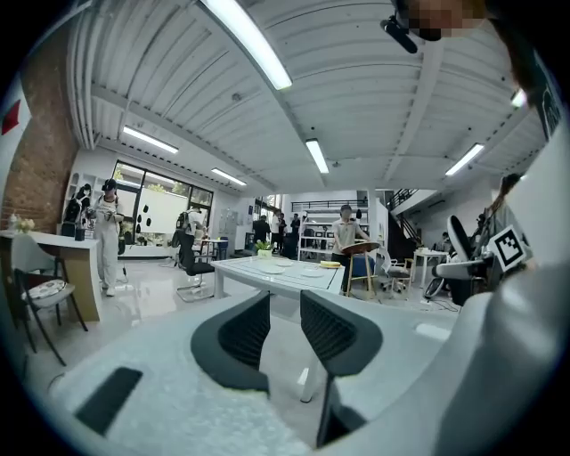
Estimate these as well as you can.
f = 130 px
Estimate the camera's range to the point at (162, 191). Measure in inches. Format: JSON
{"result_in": 127.6}
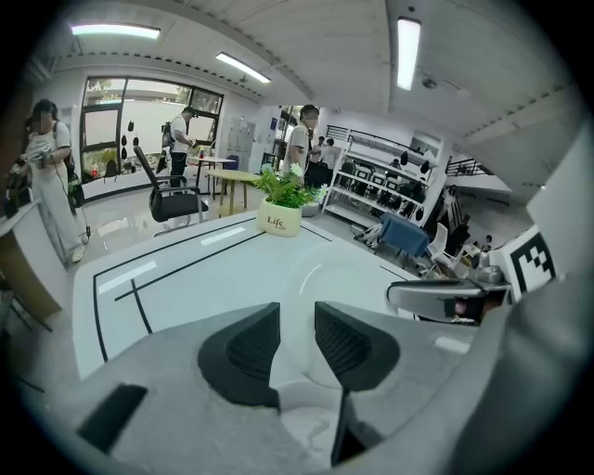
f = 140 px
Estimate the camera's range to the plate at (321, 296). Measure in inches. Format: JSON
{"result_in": 8.8}
